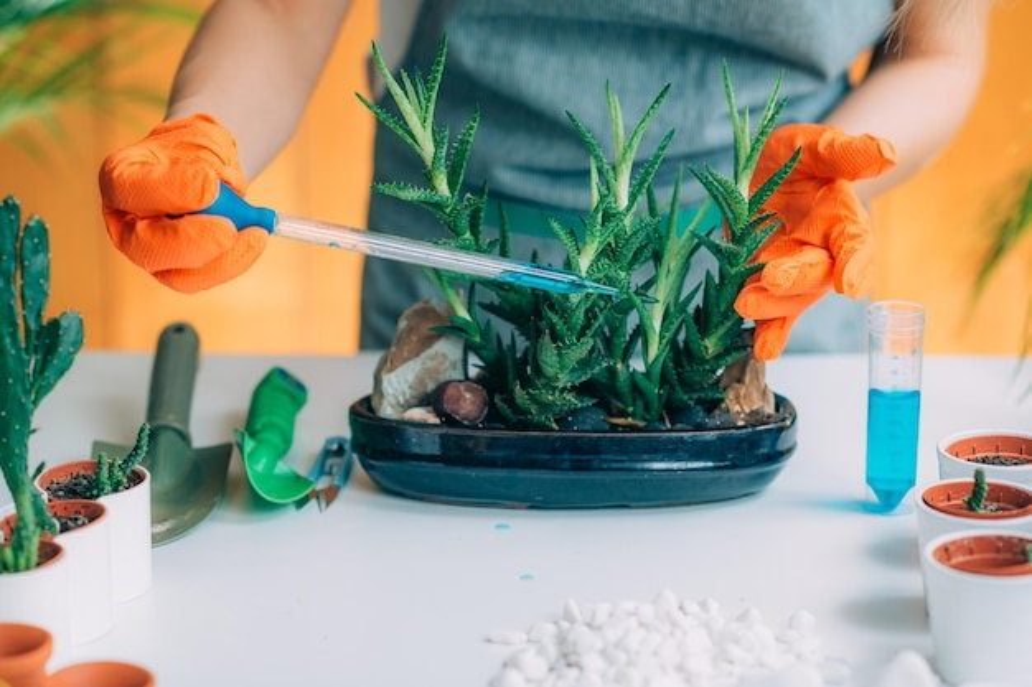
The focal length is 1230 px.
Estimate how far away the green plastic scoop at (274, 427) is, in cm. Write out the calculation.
Opposite edges: (272, 368), (283, 504)
Physical span ~ 11.4 cm
Apparent span = sqrt((283 - 272)**2 + (504 - 368)**2) = 136 px
Distance = focal length * physical span / apparent span = 1230 * 11.4 / 136 = 103.1 cm
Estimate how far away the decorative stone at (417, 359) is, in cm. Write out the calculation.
Opposite edges: (420, 301), (419, 406)
Physical span ~ 8.0 cm
Apparent span = sqrt((420 - 419)**2 + (406 - 301)**2) = 105 px
Distance = focal length * physical span / apparent span = 1230 * 8.0 / 105 = 93.7 cm
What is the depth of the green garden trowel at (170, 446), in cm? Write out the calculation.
Opposite edges: (166, 326), (166, 543)
Physical span ~ 17.4 cm
Apparent span = 543 - 326 = 217 px
Distance = focal length * physical span / apparent span = 1230 * 17.4 / 217 = 98.6 cm
